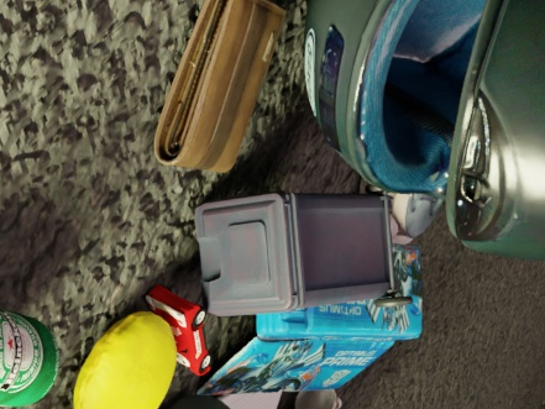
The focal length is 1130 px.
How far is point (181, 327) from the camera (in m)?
0.81
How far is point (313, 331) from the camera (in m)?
0.97
